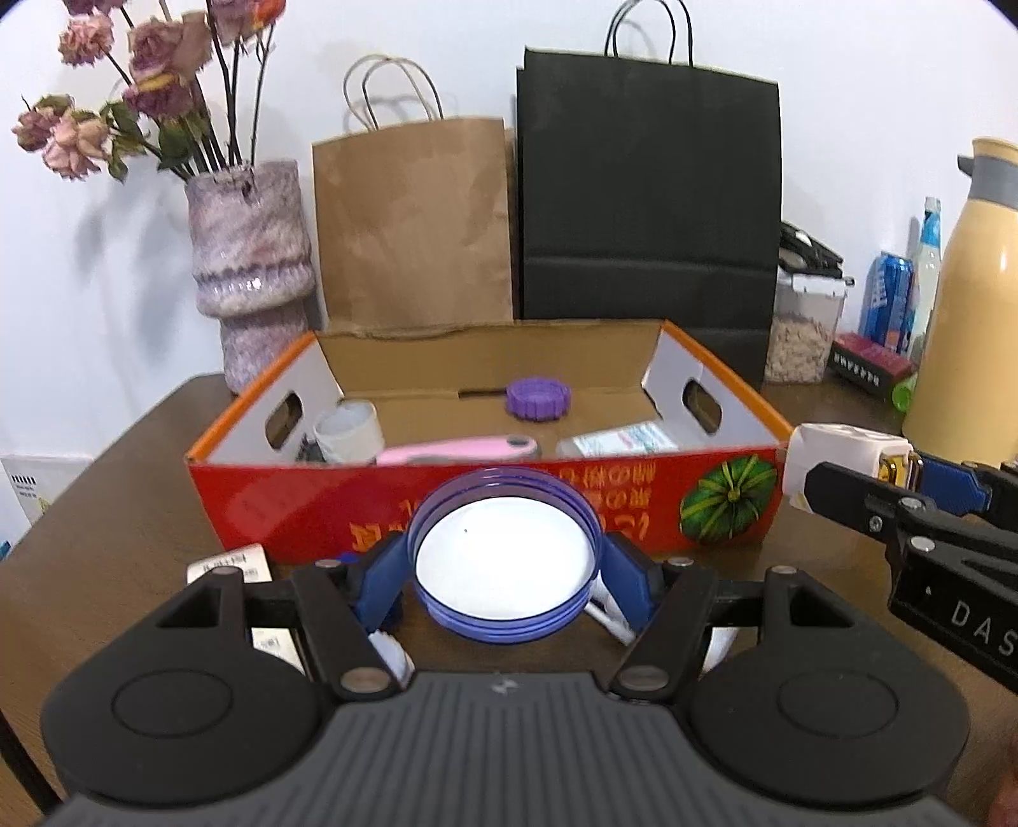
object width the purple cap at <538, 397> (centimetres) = 5.3
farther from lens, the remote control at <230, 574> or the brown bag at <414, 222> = brown bag
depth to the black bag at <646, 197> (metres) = 0.381
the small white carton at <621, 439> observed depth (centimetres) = 27.9
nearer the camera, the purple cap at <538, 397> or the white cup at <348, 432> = white cup
